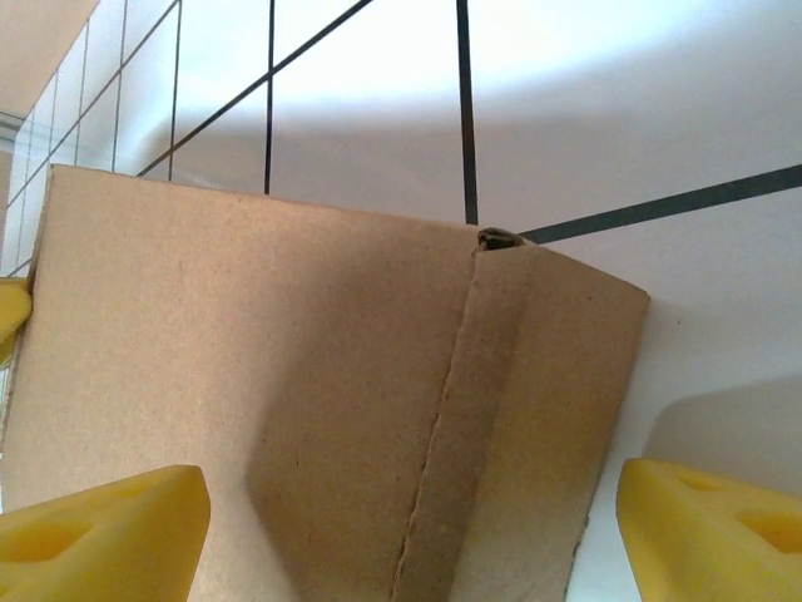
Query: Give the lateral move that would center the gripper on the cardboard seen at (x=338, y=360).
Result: left by 13 mm
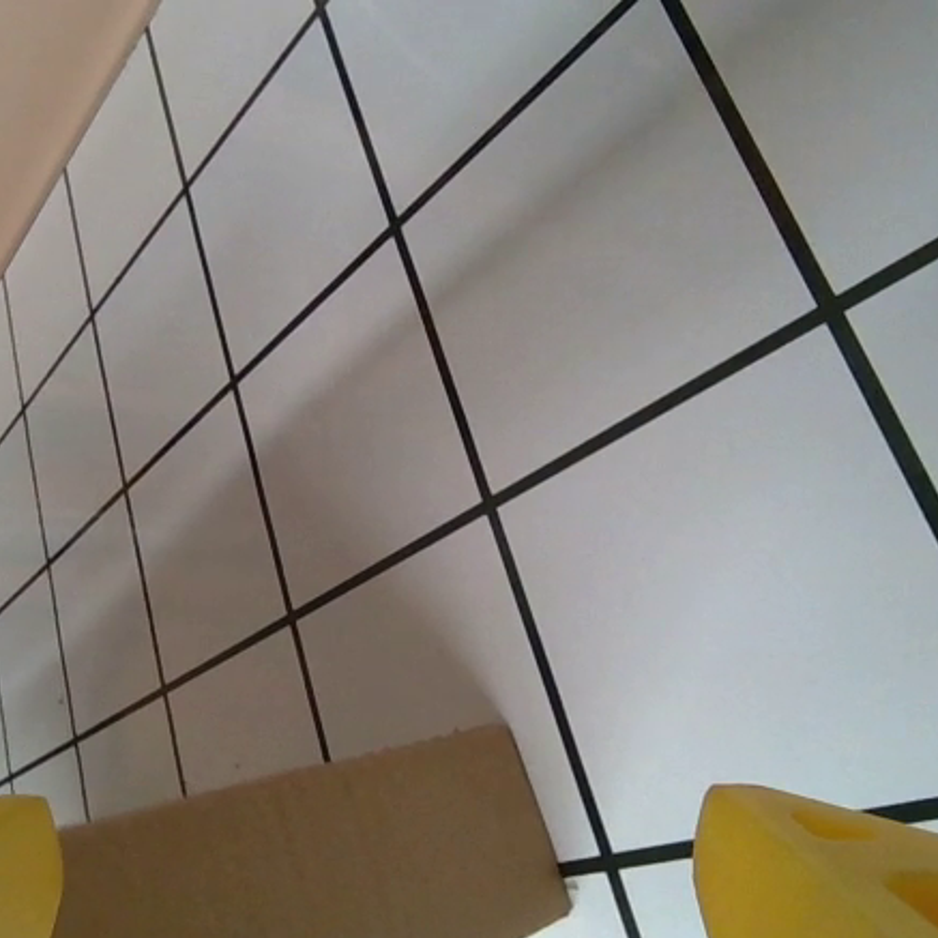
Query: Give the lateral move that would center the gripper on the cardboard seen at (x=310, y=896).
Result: left by 12 mm
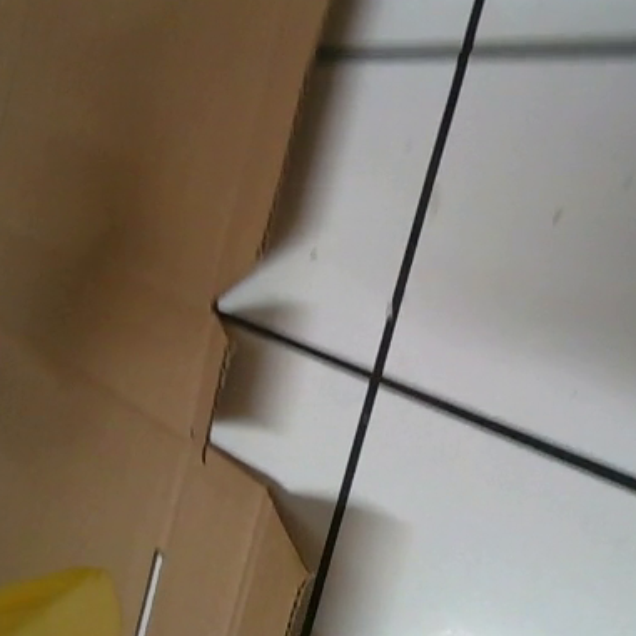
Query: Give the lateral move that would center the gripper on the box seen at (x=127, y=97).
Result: left by 131 mm
